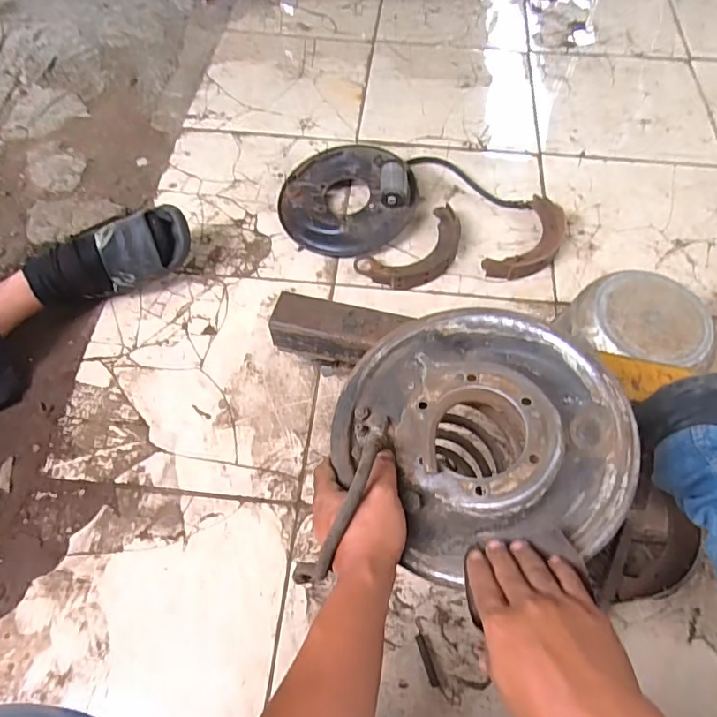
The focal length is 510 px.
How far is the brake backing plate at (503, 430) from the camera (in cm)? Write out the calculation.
Edge pixels: (330, 447), (640, 447)
Physical size across the view ≈ 29.1 cm
Size in pixels = 640 - 330 = 310 px
Depth = focal length * physical size / size in pixels = 510 * 29.1 / 310 = 47.9 cm
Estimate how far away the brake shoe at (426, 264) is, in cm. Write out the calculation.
Edge pixels: (361, 274), (455, 212)
Physical size across the view ≈ 21.2 cm
Size in pixels = sqrt((455 - 361)^2 + (274 - 212)^2) = 113 px
Depth = focal length * physical size / size in pixels = 510 * 21.2 / 113 = 95.7 cm
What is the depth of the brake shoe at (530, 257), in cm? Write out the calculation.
Edge pixels: (552, 201), (490, 277)
Physical size across the view ≈ 18.7 cm
Size in pixels = sqrt((552 - 490)^2 + (277 - 201)^2) = 98 px
Depth = focal length * physical size / size in pixels = 510 * 18.7 / 98 = 97.3 cm
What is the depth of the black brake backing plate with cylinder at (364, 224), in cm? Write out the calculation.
Edge pixels: (277, 200), (416, 200)
Physical size across the view ≈ 27.1 cm
Size in pixels = 416 - 277 = 139 px
Depth = focal length * physical size / size in pixels = 510 * 27.1 / 139 = 99.4 cm
